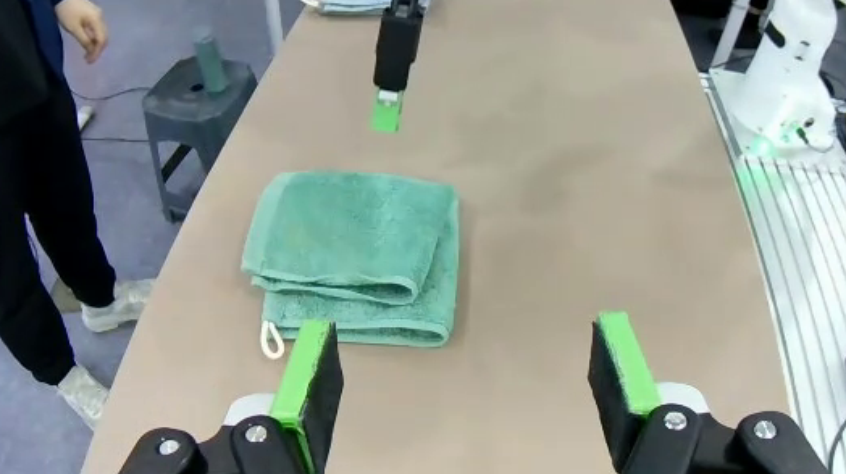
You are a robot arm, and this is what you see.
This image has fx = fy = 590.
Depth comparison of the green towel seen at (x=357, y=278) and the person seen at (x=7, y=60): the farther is the person.
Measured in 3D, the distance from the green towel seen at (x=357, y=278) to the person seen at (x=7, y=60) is 25 in.
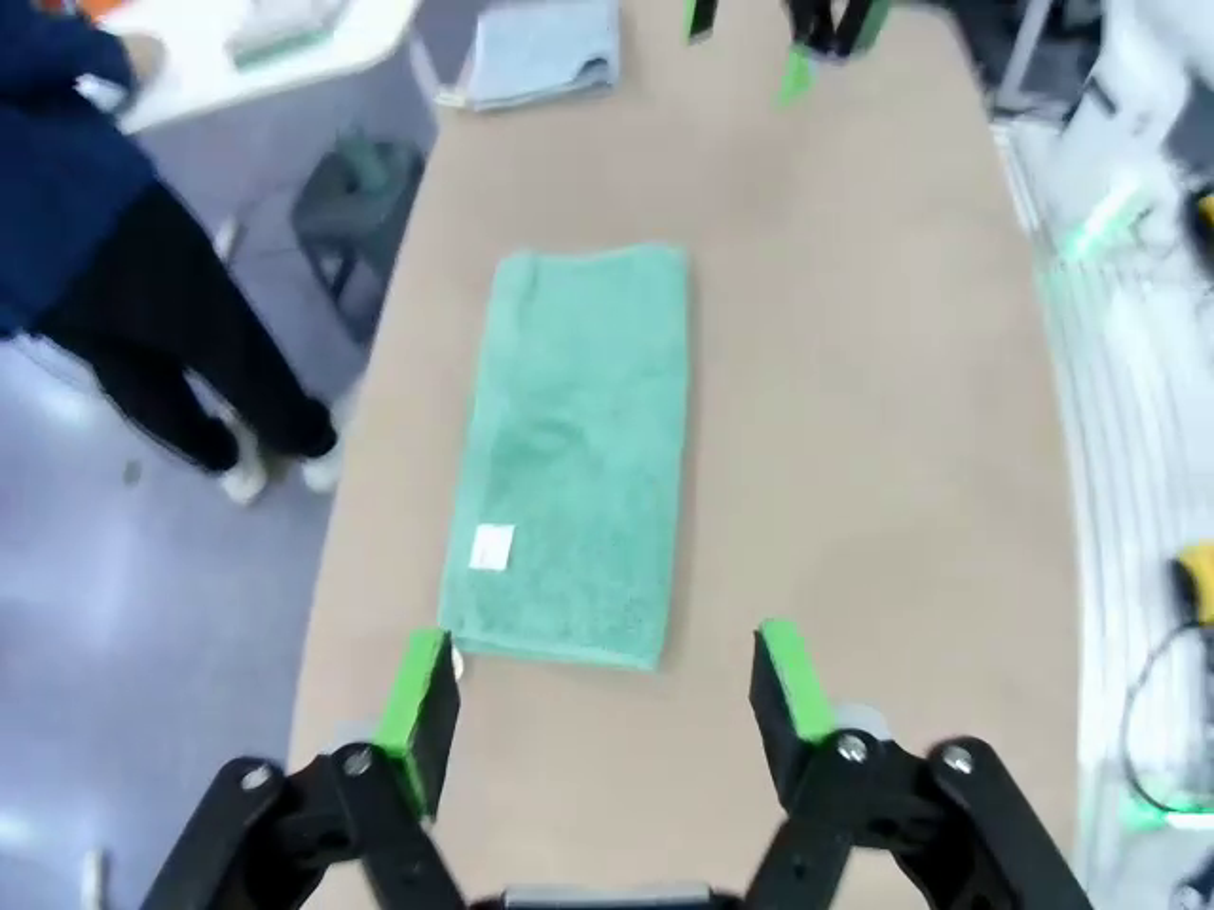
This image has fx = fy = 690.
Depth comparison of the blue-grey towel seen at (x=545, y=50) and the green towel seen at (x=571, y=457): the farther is the blue-grey towel.
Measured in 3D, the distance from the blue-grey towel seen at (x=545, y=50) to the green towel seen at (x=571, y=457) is 19 in.
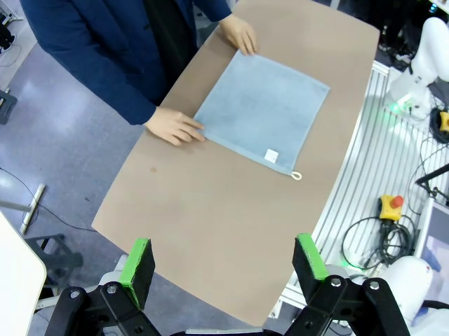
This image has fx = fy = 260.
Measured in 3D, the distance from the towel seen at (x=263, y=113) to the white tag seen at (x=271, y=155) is 5 in.
